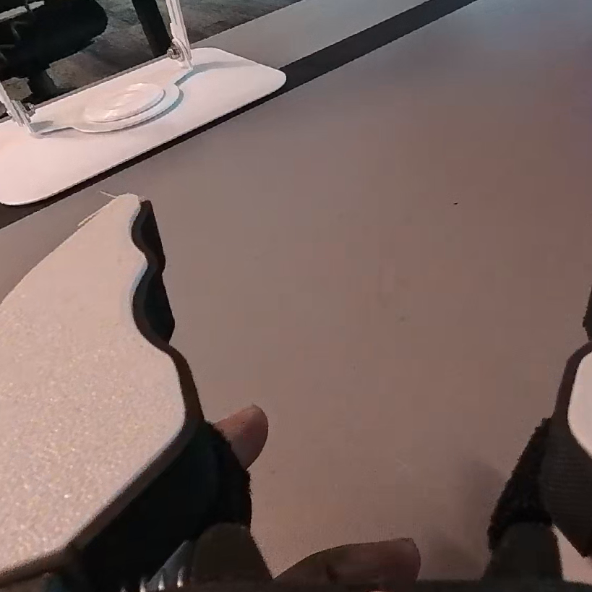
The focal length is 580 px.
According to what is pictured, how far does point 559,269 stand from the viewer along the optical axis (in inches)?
9.62

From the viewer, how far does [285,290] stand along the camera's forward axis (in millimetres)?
280

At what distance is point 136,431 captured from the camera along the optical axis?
0.253 feet

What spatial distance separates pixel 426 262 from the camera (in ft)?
0.89

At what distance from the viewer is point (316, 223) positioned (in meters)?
0.31

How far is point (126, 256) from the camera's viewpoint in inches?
4.17
